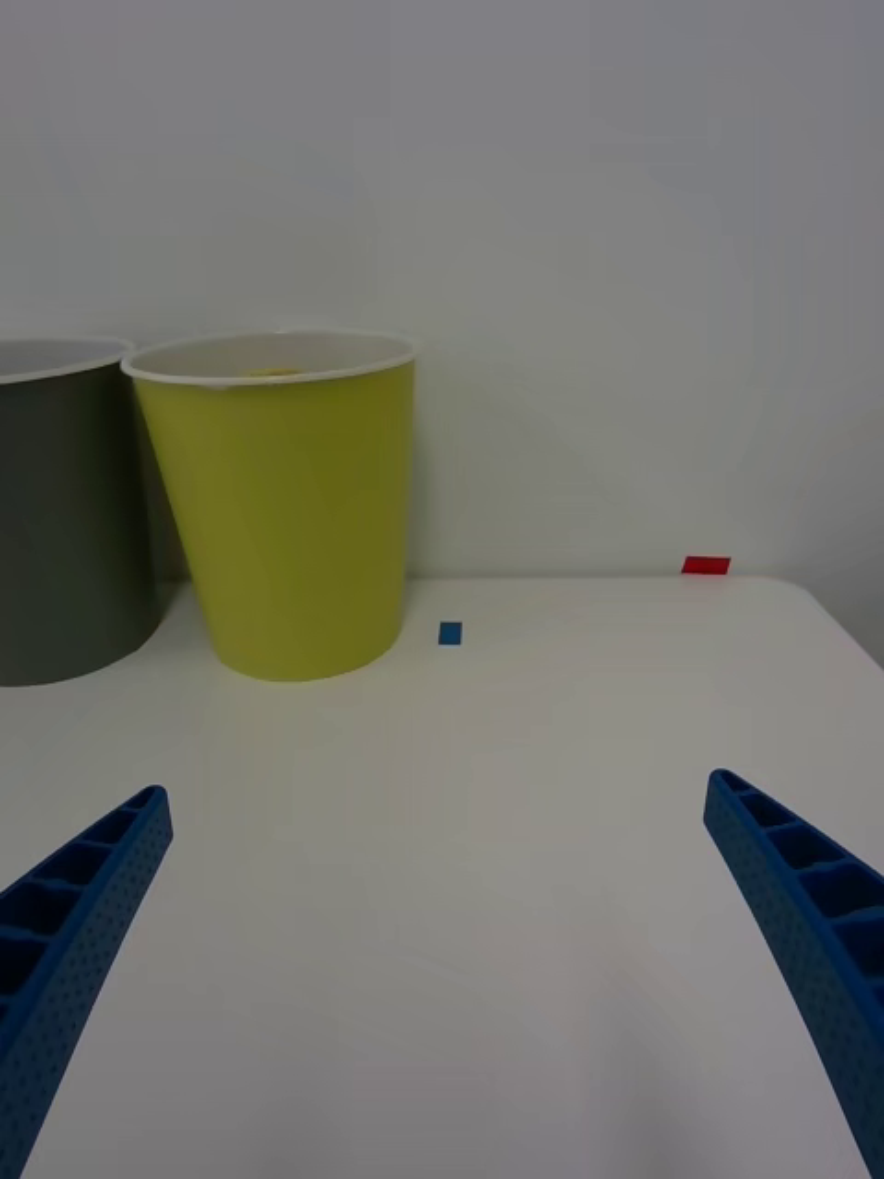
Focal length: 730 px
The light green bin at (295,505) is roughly 17.5 centimetres across.
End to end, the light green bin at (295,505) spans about 28.3 centimetres.
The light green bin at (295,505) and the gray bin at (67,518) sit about 16.7 centimetres from each other.
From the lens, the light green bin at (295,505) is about 47.4 centimetres away.
